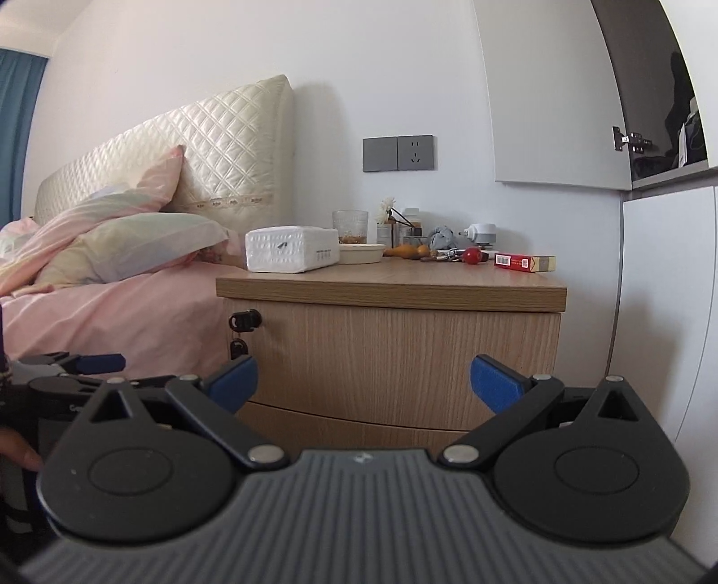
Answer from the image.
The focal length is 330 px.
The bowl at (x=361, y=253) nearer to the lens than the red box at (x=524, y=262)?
No.
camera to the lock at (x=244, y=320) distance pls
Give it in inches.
14.7 in.
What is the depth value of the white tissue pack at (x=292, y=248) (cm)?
42.0 cm.
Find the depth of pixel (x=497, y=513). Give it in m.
0.040 m.
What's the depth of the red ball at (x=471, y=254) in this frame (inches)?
21.1 in.
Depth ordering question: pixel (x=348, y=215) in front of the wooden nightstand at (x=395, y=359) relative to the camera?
No.
